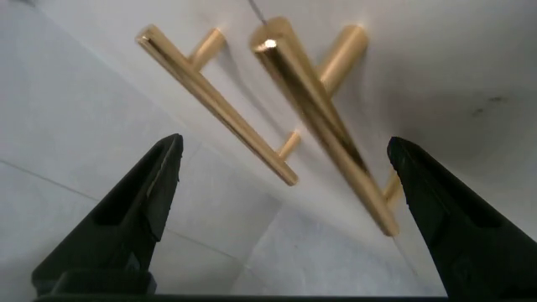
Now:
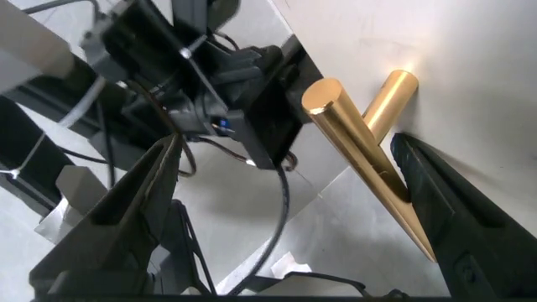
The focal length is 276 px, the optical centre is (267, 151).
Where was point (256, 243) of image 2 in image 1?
out of view
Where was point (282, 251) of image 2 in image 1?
out of view
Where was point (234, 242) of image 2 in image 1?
out of view
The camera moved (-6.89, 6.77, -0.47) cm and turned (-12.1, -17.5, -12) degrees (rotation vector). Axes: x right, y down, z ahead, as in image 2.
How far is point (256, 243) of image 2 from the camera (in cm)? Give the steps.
Same point in image 1: out of view, so can't triangulate
Depth by eye ≈ 92.8 cm
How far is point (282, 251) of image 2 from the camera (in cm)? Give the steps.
Same point in image 1: out of view, so can't triangulate
Depth by eye ≈ 92.7 cm
